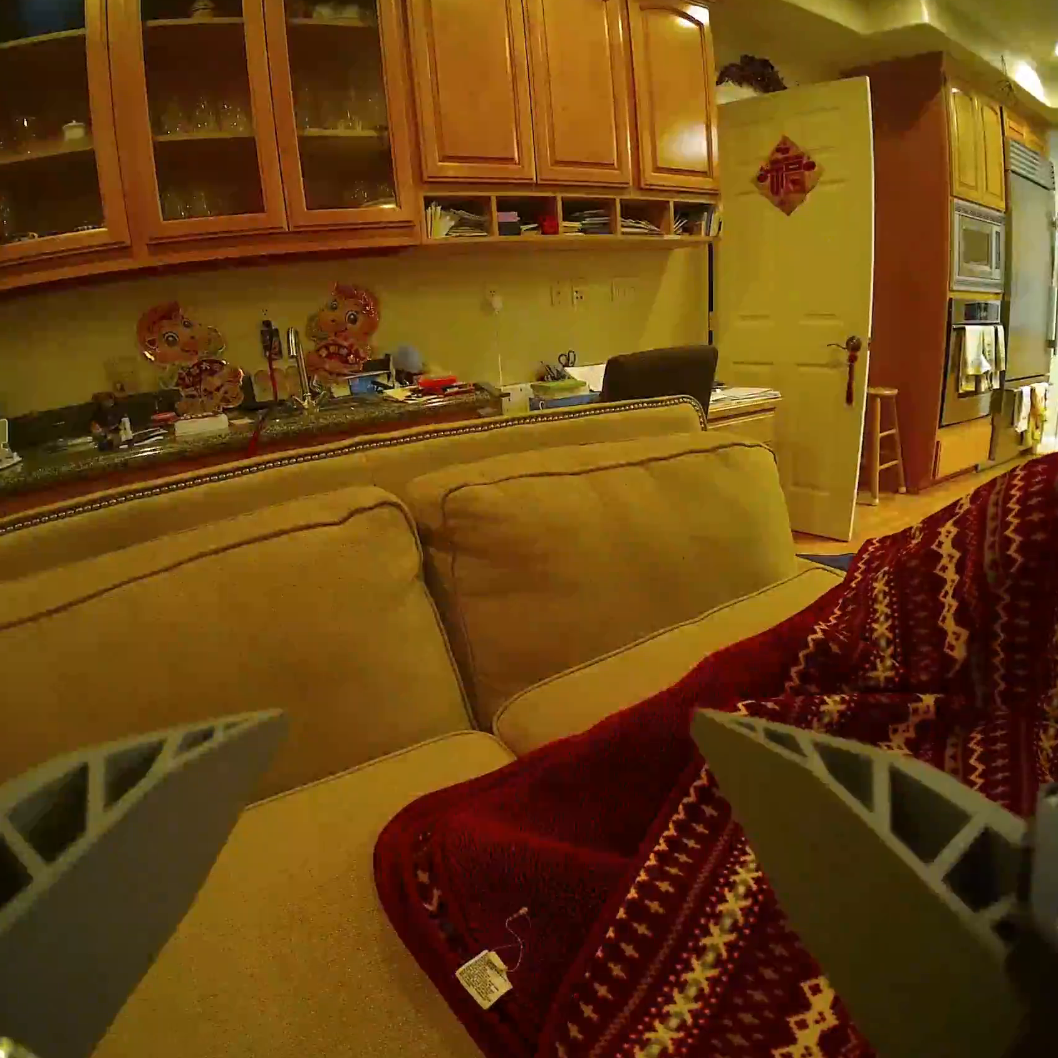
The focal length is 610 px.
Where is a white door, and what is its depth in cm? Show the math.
Location: (807, 294)
Edge pixels: (714, 306), (872, 309)
Span in pixels = √((872 − 714)² + (309 − 306)²) = 158 px
Actual span ≈ 70.9 cm
Depth = focal length × actual span ÷ span in pixels = 610 × 70.9 ÷ 158 = 273.7 cm
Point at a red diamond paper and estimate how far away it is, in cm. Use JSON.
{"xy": [786, 175], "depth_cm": 239.4}
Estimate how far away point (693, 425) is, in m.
1.157
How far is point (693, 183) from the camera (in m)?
2.297
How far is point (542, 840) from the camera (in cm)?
44.1
